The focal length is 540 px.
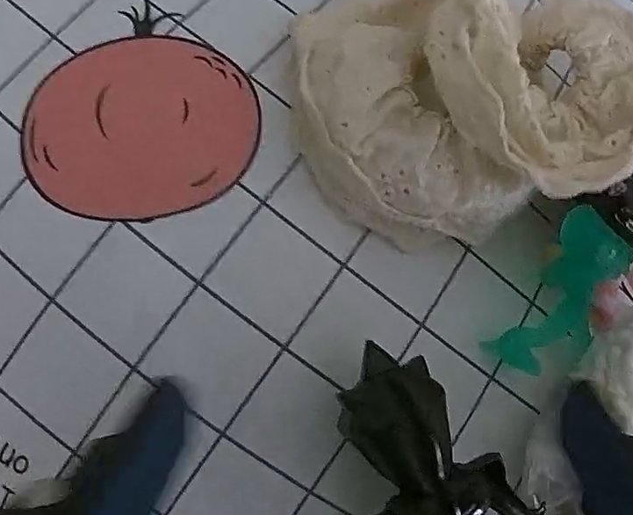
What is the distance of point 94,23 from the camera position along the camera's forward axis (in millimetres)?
151

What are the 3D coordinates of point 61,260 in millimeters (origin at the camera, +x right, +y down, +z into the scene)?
(-70, 1, 137)

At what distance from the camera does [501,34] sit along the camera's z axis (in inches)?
5.05

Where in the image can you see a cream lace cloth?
[458,104]

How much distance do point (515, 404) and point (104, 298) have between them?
12.7cm

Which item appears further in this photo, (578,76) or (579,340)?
(579,340)

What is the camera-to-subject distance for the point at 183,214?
0.483ft

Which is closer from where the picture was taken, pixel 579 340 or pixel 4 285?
pixel 4 285

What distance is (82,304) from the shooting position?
0.136 metres

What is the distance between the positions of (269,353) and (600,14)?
0.140 meters

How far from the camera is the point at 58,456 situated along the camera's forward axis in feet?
0.415

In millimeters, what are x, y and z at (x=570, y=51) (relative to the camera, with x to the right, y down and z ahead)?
(72, -59, 135)

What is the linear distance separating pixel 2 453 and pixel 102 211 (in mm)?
73

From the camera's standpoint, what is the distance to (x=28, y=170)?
0.139 m

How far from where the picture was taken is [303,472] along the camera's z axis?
0.463 feet

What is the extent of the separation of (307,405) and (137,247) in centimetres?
6.3

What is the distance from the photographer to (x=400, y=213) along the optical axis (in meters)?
0.143
